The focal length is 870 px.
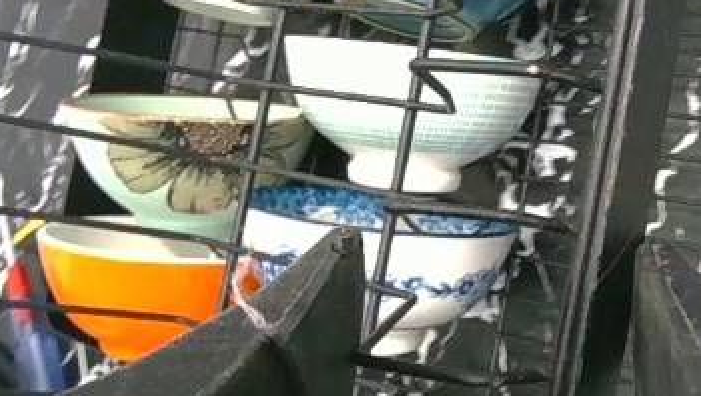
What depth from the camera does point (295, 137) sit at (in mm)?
377

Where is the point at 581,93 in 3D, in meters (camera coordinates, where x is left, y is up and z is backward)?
(-0.108, 0.049, -0.396)

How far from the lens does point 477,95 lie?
1.102ft

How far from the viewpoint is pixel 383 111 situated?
334 millimetres

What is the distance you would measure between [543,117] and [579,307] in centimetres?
28.2

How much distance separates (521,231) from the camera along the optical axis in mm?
409

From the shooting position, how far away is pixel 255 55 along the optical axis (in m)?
0.528

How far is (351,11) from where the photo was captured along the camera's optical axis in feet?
1.127

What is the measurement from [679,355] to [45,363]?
1.866 feet

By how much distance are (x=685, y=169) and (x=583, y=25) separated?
8.8cm

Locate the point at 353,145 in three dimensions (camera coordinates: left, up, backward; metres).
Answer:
(-0.002, 0.021, -0.356)

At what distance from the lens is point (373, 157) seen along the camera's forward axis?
35.4cm

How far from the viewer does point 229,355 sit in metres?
0.097

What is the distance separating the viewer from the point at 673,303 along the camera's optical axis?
102mm

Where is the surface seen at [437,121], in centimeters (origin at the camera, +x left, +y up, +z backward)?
(-3.4, 3.0, -33.7)
